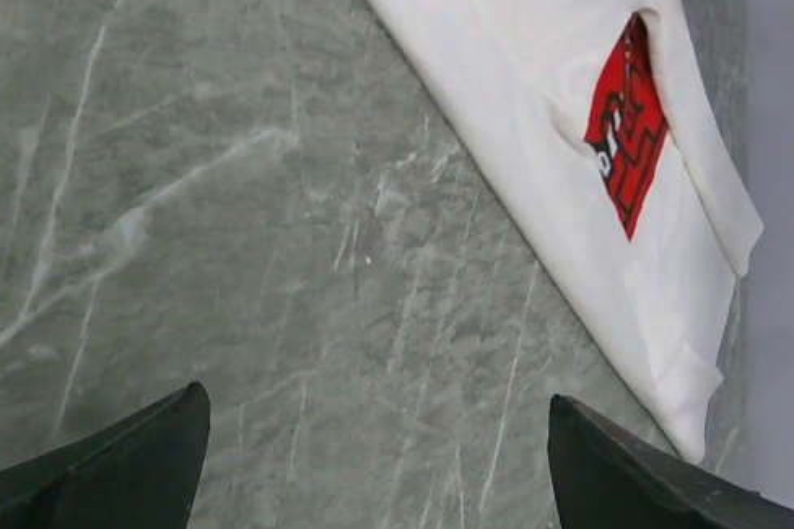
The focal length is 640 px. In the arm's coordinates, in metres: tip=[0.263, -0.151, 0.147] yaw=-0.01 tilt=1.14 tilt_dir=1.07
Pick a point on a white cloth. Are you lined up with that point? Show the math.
White cloth: pixel (510, 23)
Where the gripper would land, going straight down: (136, 383)
Gap right in the image ≈ 0.221 m
Gap up in the image ≈ 0.223 m
Image right, in the arm's axes = (cos(yaw), sin(yaw)) = (cos(-0.01), sin(-0.01)) = (1.000, -0.010)
Image up, in the arm's axes = (-sin(yaw), cos(yaw)) = (0.010, 1.000)
Move = gap right × image right + gap up × image up = 0.221 × (1.000, -0.010) + 0.223 × (0.010, 1.000) = (0.223, 0.221) m
Target = tip + move = (0.263, -0.151) + (0.223, 0.221) = (0.486, 0.070) m
Length of the move = √(0.223² + 0.221²) = 0.314 m
Lined up (within 0.02 m)? 0.314 ≥ 0.02, so no
